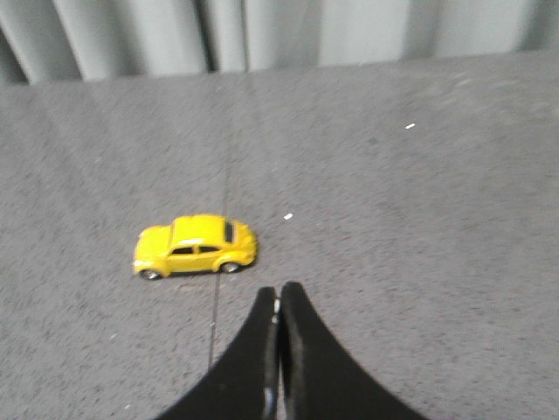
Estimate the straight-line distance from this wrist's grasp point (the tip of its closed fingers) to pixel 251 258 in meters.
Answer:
0.262

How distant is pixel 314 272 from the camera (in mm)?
373

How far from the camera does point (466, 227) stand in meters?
0.398

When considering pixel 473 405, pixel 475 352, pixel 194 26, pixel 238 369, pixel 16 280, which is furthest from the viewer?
pixel 194 26

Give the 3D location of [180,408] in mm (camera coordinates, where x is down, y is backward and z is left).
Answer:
(30, -64, 14)

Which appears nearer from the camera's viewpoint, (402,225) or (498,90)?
(402,225)

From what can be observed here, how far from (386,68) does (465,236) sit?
0.314 m

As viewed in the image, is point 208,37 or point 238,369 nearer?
point 238,369

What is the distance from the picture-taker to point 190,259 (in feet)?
1.195

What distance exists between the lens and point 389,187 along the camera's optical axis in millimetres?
442

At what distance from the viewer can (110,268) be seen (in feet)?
1.284

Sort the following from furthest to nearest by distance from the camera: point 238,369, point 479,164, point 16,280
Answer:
1. point 479,164
2. point 16,280
3. point 238,369

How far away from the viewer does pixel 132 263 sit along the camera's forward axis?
394 millimetres

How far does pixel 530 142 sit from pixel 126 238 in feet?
1.447

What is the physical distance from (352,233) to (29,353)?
0.932 feet

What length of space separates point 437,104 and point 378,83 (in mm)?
86

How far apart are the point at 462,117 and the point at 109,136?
0.431 metres

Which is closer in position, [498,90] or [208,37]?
[498,90]

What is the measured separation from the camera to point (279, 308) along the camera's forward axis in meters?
0.097

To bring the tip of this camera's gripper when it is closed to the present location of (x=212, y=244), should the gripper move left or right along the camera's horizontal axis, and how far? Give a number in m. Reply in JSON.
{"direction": "left", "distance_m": 0.057}

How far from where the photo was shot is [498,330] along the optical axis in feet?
1.066

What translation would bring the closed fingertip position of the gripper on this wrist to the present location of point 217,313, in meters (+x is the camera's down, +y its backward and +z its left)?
(0.061, -0.235, 0.052)

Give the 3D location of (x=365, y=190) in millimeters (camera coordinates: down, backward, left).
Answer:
(-10, -441, -91)

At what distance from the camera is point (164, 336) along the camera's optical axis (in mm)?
339

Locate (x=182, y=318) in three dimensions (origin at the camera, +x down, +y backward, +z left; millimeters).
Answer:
(96, -350, 77)

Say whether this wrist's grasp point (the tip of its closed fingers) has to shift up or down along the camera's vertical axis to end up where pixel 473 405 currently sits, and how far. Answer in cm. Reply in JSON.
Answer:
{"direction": "down", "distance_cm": 10.5}

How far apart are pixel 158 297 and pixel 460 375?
0.241 m
